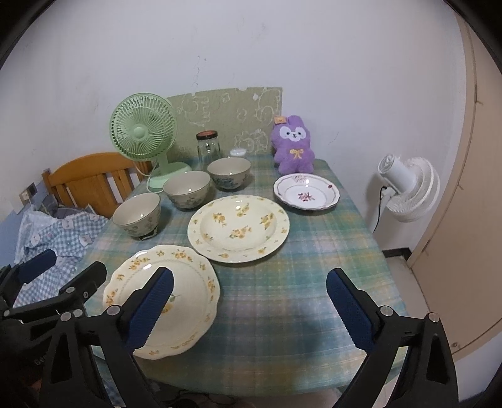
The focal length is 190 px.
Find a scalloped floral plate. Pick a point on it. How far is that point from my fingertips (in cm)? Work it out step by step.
Where the fingertips would meet: pixel (251, 268), depth ≈ 12.9 cm
Scalloped floral plate: pixel (234, 228), depth ≈ 41.5 cm
Forward = object depth − fingertip depth = 41.5 − 12.9 = 28.6 cm
Right of the fingertips ≈ -3.3 cm
Down from the fingertips ≈ -0.7 cm
Straight-line distance = √(forward² + right² + down²) = √(28.6² + (-3.3)² + (-0.7)²) = 28.8 cm
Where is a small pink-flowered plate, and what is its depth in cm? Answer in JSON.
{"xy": [302, 190], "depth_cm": 52.2}
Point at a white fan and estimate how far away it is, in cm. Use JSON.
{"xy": [413, 180], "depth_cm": 52.9}
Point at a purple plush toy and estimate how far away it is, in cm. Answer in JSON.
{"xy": [290, 138], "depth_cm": 57.9}
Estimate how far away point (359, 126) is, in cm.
62.3
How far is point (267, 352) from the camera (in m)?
0.217
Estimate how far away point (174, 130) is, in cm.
48.7
